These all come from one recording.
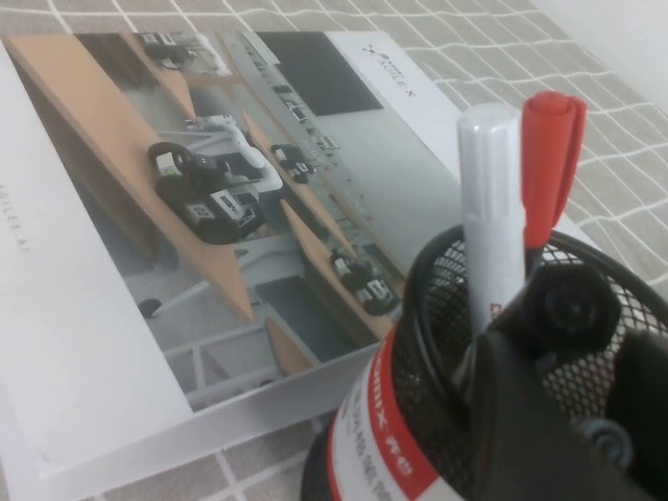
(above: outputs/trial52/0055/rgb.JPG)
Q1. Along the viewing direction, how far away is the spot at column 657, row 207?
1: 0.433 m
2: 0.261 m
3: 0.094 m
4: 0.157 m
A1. 1: 0.433 m

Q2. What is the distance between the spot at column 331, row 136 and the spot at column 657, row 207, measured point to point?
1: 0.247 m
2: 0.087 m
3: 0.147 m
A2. 1: 0.247 m

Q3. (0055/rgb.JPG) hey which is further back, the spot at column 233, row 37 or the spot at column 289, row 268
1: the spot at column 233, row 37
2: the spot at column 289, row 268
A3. 1: the spot at column 233, row 37

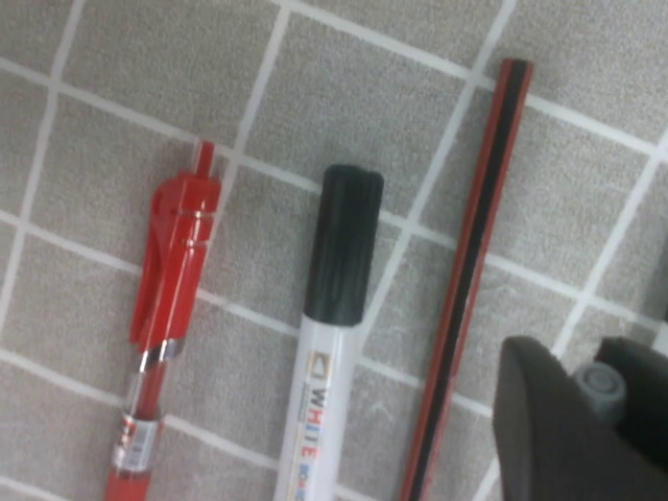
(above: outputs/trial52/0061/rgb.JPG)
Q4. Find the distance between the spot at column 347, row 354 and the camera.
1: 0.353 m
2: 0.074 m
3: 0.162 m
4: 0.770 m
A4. 3: 0.162 m

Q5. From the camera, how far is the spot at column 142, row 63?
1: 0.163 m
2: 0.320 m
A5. 1: 0.163 m

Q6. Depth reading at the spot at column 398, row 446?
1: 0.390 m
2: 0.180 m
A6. 2: 0.180 m

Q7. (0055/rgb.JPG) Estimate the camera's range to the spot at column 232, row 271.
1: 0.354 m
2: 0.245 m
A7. 2: 0.245 m

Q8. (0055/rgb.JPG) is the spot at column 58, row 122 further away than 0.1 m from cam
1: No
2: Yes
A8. 2: Yes

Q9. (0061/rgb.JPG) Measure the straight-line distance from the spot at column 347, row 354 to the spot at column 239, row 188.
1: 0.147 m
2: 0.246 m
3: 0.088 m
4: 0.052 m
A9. 4: 0.052 m

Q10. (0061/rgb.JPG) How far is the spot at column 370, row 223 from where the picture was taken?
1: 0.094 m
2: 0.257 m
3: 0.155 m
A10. 3: 0.155 m

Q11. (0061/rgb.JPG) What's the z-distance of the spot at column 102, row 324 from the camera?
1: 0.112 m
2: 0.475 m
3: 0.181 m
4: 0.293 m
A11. 3: 0.181 m

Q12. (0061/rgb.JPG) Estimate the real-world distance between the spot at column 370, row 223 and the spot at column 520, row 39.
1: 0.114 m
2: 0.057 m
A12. 2: 0.057 m

